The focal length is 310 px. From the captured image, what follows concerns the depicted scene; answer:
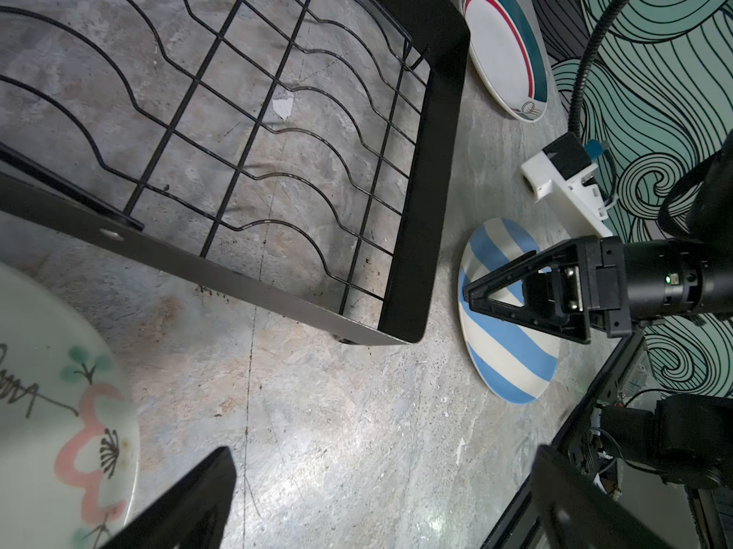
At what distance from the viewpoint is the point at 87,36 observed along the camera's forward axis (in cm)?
17.8

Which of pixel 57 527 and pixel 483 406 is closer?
pixel 57 527

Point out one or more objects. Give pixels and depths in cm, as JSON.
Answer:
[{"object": "cream flowered plate", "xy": [21, 380], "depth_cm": 14.1}]

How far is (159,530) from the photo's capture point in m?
0.064

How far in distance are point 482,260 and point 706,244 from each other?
0.175m

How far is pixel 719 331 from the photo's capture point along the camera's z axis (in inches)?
20.15

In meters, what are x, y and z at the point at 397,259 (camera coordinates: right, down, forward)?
(0.025, -0.011, 0.240)

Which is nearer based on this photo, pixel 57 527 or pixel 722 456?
pixel 57 527

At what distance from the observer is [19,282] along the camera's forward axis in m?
0.137

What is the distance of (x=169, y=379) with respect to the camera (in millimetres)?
175

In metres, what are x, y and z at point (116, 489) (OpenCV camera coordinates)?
(-0.112, 0.090, 0.143)

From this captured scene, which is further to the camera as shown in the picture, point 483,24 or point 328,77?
point 483,24

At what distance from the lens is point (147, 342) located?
0.568 feet

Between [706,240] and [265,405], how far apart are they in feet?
1.022

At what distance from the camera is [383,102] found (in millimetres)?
297

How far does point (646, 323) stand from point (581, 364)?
255 millimetres

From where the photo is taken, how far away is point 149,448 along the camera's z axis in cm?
16.6

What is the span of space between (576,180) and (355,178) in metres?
0.172
